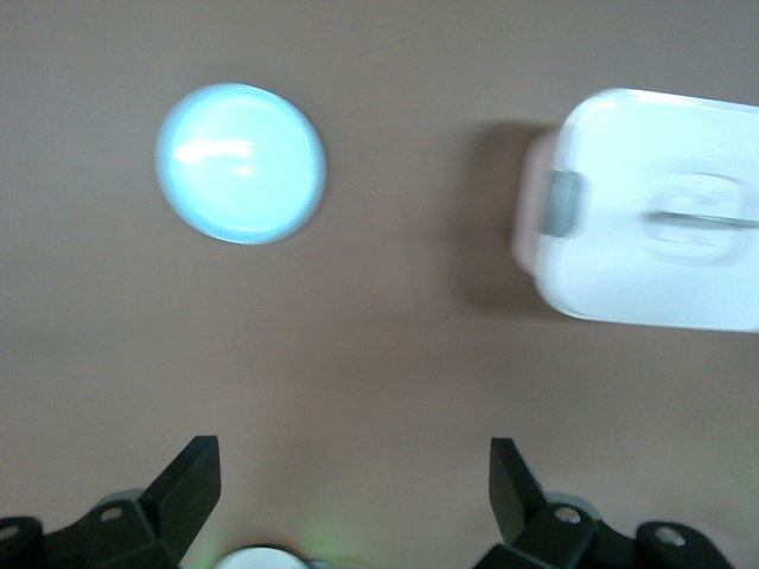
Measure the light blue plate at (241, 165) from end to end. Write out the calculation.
Actual size ≈ 20.3 cm
Endpoints: (158, 136), (321, 191)
Apparent size = √((321 − 158)² + (191 − 136)²) = 172 px
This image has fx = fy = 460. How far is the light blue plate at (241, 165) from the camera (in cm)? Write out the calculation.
Depth = focal length × actual size / apparent size = 460 × 20.3 / 172 = 54.3 cm
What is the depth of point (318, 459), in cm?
67.4
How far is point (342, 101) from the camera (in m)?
0.560
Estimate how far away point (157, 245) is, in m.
0.576
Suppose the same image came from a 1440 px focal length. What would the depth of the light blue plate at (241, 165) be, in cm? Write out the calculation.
Depth = focal length × actual size / apparent size = 1440 × 20.3 / 172 = 170.0 cm
